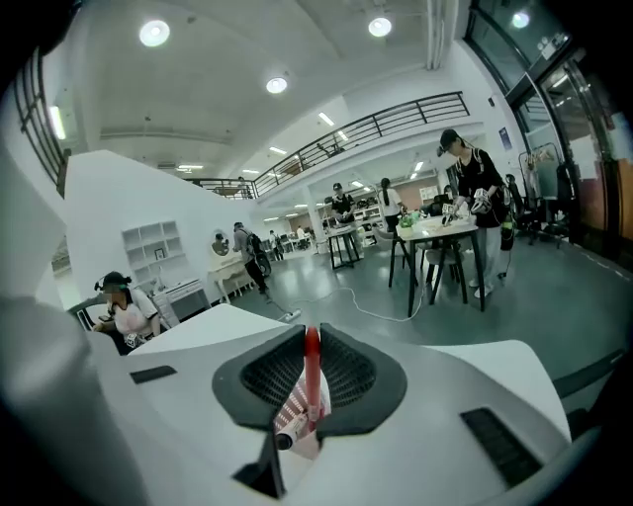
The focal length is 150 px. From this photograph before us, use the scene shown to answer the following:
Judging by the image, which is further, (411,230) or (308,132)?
(308,132)

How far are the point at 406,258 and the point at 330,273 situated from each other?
166.7 cm

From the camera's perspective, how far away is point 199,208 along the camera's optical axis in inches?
107.38

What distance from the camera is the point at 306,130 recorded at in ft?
17.988

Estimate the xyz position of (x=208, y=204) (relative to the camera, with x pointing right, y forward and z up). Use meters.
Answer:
(-2.435, 2.958, 1.035)

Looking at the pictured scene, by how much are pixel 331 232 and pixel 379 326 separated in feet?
6.832

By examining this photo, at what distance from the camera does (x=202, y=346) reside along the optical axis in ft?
1.302

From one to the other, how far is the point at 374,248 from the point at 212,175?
851.0 centimetres

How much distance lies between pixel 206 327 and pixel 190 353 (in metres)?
0.172

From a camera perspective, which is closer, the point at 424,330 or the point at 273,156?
the point at 424,330

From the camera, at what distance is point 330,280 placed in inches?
106.61

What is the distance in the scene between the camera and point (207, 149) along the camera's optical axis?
5.010m

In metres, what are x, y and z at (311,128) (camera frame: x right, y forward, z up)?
(-0.113, 5.438, 5.189)

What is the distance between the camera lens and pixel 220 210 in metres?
3.268

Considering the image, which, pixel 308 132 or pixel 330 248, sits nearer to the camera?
pixel 330 248

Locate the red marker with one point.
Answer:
[313, 368]

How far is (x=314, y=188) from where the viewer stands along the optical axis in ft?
16.806

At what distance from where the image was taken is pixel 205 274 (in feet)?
8.612
